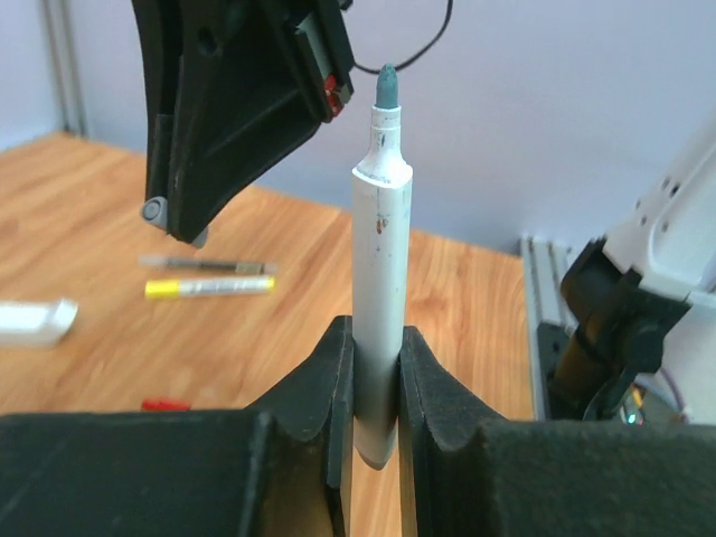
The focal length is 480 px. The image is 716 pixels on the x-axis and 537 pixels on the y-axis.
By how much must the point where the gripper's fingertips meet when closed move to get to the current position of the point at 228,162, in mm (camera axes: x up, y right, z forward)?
(64, -60, 55)

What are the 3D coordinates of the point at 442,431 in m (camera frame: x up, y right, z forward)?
(-0.023, 0.012, 0.068)

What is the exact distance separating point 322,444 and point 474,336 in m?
0.46

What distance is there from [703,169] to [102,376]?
0.46 metres

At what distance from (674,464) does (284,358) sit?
416 mm

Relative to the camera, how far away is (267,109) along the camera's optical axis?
201mm

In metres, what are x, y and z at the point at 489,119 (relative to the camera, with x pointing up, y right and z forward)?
(0.200, 0.177, 0.640)

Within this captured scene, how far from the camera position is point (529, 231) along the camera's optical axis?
2.324ft

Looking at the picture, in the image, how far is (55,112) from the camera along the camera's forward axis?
0.76m

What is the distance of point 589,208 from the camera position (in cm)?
66.9

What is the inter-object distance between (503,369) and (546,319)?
4.64 inches

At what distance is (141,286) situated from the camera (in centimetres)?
48.1

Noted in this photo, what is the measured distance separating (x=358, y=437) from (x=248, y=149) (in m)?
0.13

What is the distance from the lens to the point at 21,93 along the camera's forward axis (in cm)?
69.5

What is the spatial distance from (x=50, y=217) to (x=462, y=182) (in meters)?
0.52

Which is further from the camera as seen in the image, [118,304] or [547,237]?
[547,237]

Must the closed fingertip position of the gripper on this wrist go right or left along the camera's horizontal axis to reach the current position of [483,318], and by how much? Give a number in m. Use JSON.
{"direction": "right", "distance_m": 0.134}

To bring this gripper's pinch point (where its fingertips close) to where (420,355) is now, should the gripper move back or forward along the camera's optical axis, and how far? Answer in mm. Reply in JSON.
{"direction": "back", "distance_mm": 38}

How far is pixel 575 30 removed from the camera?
56.2 cm

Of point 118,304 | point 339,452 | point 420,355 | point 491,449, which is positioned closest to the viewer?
point 491,449

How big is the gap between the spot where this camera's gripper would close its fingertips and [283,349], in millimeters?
306

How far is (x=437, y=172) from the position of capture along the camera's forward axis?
69.5cm

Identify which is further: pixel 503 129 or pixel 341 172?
pixel 341 172

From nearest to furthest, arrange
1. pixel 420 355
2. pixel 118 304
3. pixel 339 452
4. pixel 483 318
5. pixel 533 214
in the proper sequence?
pixel 339 452 < pixel 420 355 < pixel 118 304 < pixel 483 318 < pixel 533 214

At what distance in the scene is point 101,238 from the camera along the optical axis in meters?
0.53

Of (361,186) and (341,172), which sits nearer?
(361,186)

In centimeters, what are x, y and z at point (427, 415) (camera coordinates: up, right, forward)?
(-2.4, 1.1, 7.7)
